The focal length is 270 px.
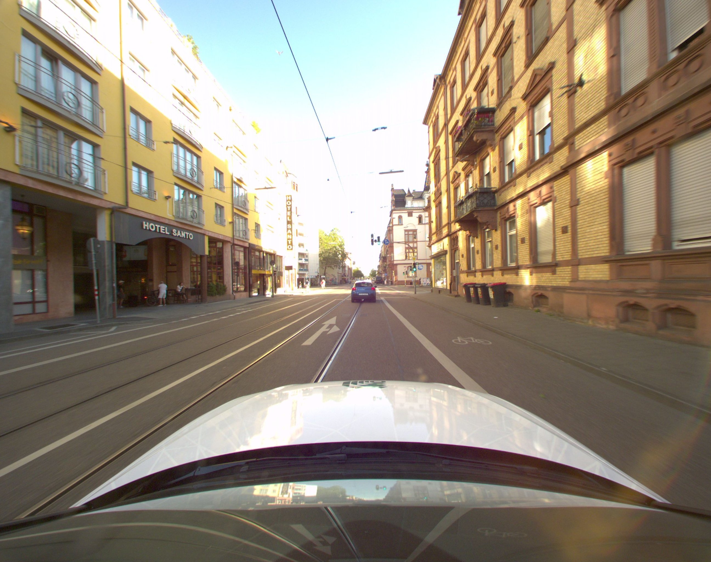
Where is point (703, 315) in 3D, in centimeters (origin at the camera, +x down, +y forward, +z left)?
(64, 473, -609)

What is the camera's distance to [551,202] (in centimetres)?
904

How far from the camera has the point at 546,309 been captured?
30.4ft

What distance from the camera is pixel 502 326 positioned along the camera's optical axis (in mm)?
7813

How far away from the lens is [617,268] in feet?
21.3

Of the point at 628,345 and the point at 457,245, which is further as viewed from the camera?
the point at 457,245

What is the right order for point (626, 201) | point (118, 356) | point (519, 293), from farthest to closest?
point (519, 293), point (626, 201), point (118, 356)

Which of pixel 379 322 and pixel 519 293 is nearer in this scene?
pixel 379 322

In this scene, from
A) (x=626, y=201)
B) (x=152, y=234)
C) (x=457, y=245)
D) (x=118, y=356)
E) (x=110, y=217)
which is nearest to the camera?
(x=118, y=356)

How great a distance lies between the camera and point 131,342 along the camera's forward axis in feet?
24.2

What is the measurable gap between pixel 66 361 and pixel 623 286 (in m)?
12.5

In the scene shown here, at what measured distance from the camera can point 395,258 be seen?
5974 cm

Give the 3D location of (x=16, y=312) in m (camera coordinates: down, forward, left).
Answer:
(1.09, 8.95, 11.58)

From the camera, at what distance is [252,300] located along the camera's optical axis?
21767 mm

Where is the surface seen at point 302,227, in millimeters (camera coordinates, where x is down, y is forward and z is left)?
(-13929, 72436, 15674)

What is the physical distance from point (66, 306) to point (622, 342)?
2083 cm

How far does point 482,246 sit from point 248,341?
12778 mm

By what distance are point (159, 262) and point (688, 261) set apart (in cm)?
2566

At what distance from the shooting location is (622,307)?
20.9ft

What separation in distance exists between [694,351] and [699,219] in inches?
98.4

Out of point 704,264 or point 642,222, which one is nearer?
point 704,264

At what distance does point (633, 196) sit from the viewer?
6.26m

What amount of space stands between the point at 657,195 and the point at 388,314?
331 inches
